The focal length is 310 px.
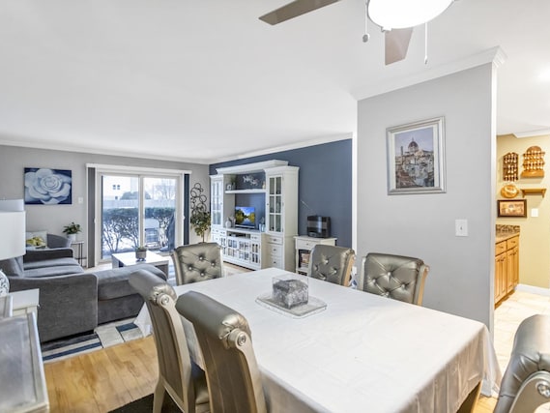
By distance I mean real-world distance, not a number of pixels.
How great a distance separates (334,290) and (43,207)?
5.89 metres

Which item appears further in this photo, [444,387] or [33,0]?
[33,0]

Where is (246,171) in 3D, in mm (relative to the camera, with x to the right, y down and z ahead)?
(-583, -730, 6488)

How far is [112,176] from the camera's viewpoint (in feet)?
21.6

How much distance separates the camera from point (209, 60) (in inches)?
90.2

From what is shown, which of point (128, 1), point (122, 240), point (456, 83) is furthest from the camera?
point (122, 240)

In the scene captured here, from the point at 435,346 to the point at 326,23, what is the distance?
5.76 ft

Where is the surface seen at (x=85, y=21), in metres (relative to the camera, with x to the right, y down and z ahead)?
(-1.09, -1.07, 1.81)

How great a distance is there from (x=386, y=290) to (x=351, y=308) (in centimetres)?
46

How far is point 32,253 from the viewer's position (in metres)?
4.54

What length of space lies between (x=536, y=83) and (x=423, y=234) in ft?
5.51

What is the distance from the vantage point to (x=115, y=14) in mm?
1731

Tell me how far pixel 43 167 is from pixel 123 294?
394cm

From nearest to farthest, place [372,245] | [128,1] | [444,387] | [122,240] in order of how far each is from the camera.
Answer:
1. [444,387]
2. [128,1]
3. [372,245]
4. [122,240]

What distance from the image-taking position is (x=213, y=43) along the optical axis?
2.03m

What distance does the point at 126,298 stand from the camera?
3.35 meters

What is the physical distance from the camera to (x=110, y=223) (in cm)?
657

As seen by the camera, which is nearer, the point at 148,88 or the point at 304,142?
the point at 148,88

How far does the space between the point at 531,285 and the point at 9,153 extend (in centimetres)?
861

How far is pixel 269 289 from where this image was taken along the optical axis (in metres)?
2.08

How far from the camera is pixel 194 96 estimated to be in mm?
3074

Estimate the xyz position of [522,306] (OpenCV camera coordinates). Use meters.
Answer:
(3.15, 1.27, 3.81)

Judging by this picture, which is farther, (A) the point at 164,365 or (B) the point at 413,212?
(B) the point at 413,212
